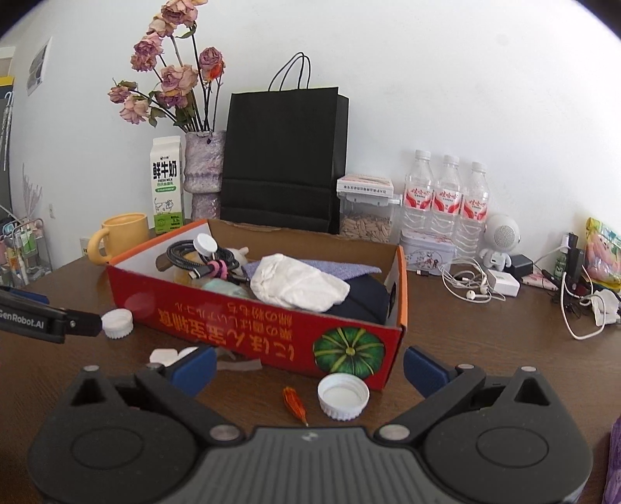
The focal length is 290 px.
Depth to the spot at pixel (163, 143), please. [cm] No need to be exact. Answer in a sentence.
Its depth is about 56 cm.
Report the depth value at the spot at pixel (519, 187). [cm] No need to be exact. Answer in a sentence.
Its depth is about 49 cm.
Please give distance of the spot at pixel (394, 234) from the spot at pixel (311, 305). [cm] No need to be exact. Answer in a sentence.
My estimate is 37 cm.
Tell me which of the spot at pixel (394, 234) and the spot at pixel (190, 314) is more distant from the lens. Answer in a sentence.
The spot at pixel (394, 234), it's more distant.
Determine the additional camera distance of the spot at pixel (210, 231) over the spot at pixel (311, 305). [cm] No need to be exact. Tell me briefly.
Looks like 22 cm.
